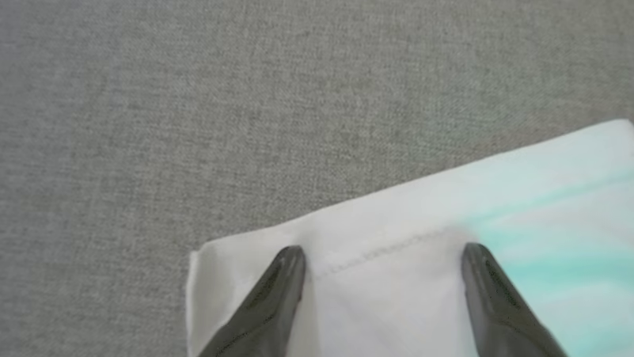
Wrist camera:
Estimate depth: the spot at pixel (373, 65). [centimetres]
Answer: about 11.8 cm
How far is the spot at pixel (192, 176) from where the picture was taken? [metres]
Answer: about 0.109 m
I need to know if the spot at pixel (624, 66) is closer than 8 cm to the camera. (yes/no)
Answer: no
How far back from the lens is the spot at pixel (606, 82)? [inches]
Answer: about 4.3 in
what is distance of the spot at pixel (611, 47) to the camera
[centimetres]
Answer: about 11.4 cm
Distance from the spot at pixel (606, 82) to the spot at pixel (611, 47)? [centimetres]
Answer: about 1.4 cm
